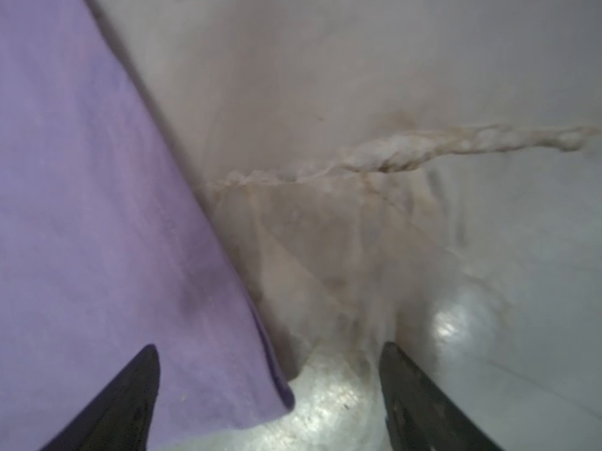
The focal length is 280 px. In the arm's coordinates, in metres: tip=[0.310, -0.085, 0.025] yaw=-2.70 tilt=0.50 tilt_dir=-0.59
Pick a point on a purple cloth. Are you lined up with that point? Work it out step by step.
Purple cloth: pixel (53, 259)
Going straight down, the gripper lands at: (274, 341)
Error right in the image ≈ -0.102 m
Error up in the image ≈ 0.024 m
Image right, in the arm's axes = (cos(yaw), sin(yaw)) = (cos(-2.70), sin(-2.70)) = (-0.904, -0.427)
Image up, in the arm's axes = (-sin(yaw), cos(yaw)) = (0.427, -0.904)
Move = error right * image right + error up * image up = -0.102 * (-0.904, -0.427) + 0.024 * (0.427, -0.904) = (0.102, 0.022) m
Target = tip + move = (0.310, -0.085) + (0.102, 0.022) = (0.412, -0.063) m
Distance to move = sqrt(0.102^2 + 0.022^2) = 0.104 m
Lined up (within 0.02 m)? 0.104 >= 0.02, so no
